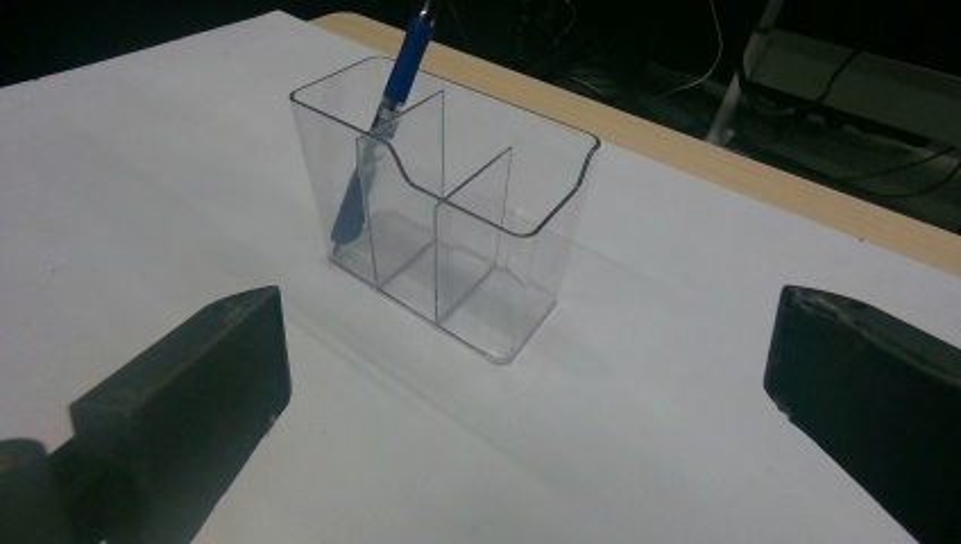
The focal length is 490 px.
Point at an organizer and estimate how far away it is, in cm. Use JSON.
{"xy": [395, 173], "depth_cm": 19.9}
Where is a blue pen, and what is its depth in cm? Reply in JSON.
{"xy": [347, 225], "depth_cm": 24.7}
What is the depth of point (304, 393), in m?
0.23
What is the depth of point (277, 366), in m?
0.08
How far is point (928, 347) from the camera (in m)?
0.06
